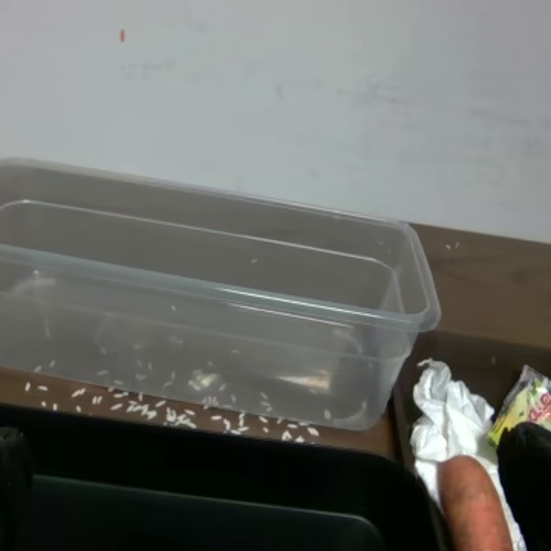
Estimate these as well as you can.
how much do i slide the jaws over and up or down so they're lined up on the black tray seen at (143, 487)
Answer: Left by 6.5 cm and down by 14.3 cm
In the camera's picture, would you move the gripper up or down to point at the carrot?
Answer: Down
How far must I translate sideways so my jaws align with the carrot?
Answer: Right by 10.4 cm
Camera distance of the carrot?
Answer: 25.4 cm
